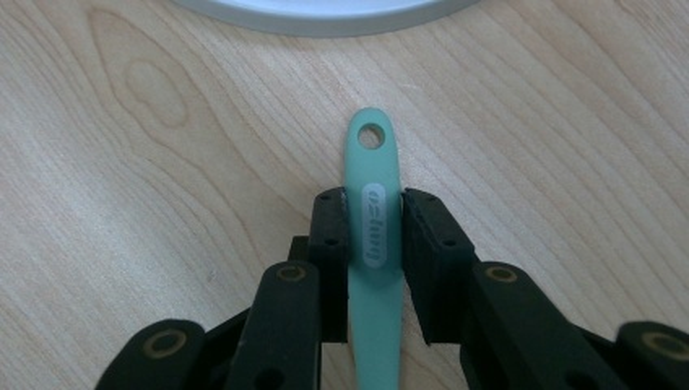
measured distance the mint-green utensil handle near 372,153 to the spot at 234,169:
4.6 cm.
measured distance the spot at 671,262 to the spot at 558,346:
9.8 cm.
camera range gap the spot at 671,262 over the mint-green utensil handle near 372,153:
2.3 cm.
